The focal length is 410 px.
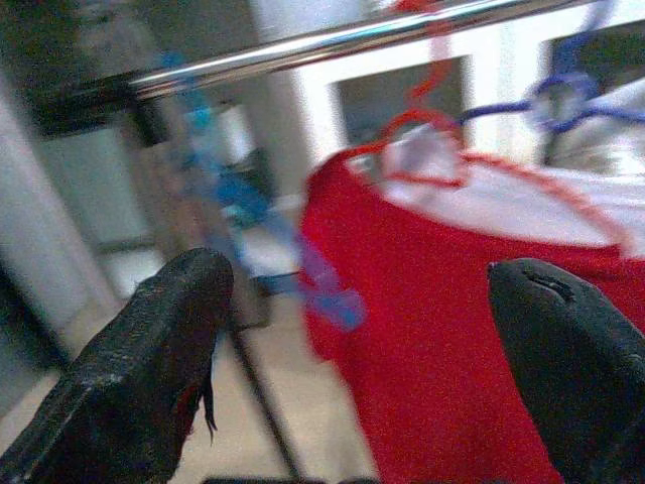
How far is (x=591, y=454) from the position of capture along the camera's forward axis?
0.066 m

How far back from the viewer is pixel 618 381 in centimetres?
6.1

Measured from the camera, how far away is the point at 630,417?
2.37 inches

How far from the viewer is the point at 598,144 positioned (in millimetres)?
420

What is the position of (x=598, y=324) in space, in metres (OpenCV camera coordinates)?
(0.045, 0.014, 0.068)

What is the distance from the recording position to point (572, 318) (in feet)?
0.233

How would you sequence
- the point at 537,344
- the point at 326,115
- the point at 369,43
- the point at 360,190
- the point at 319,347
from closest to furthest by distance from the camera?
the point at 537,344, the point at 369,43, the point at 360,190, the point at 319,347, the point at 326,115

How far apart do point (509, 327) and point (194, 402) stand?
2.71 inches

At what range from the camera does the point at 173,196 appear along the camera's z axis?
32.2 cm

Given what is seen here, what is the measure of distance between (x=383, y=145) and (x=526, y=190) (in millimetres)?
125

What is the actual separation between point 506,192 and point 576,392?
31.4 cm

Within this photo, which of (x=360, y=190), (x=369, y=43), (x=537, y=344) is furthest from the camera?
(x=360, y=190)

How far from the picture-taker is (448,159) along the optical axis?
1.260 feet

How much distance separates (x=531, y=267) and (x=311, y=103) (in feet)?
2.491

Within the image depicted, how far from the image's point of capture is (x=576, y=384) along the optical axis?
69 millimetres

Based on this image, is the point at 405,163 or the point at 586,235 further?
the point at 405,163

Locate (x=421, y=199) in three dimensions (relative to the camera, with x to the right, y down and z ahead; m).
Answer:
(0.099, -0.043, 0.427)

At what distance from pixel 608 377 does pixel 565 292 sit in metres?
0.019

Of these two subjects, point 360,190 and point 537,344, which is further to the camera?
point 360,190

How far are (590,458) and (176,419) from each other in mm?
70

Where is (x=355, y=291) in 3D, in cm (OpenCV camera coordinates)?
(3.3, 5.8, 46.6)

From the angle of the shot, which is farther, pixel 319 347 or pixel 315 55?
pixel 319 347

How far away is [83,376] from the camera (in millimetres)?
58
